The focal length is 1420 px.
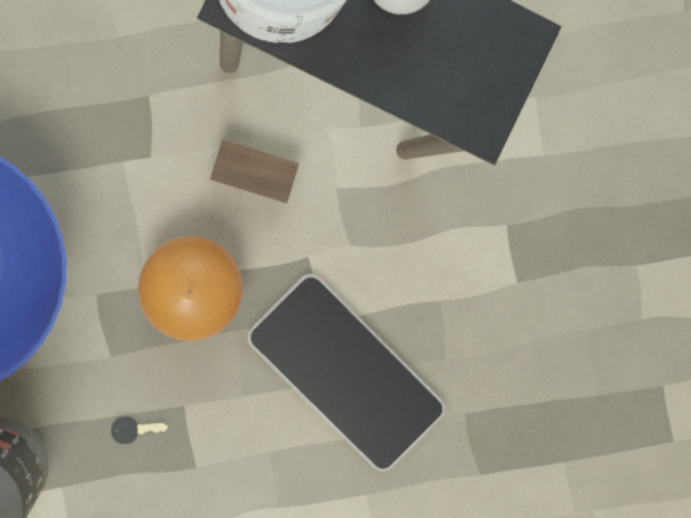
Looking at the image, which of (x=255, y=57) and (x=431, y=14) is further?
(x=255, y=57)

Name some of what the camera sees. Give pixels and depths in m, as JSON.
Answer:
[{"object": "block", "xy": [254, 171], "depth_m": 1.081}, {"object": "key", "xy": [132, 430], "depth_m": 1.106}, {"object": "phone", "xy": [346, 372], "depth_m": 1.114}]

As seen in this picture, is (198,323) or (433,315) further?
(433,315)

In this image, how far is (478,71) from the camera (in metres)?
0.822

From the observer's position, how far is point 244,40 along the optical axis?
81.0cm

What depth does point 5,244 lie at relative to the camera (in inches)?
42.84

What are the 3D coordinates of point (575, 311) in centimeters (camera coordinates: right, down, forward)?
(18.4, 4.2, 113.7)

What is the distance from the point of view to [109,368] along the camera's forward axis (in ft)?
3.627

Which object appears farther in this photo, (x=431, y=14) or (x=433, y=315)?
(x=433, y=315)

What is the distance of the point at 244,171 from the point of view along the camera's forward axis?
3.544ft

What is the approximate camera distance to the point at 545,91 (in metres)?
1.125

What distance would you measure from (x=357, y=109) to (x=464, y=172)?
9.8cm

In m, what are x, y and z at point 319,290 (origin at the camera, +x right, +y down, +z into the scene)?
(-0.020, 0.024, 1.109)

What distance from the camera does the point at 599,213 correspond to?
3.722 feet

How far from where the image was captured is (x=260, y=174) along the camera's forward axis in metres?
1.081

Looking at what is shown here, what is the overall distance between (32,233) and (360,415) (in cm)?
28.9

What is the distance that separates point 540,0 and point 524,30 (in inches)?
12.23

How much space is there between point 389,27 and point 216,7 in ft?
0.325
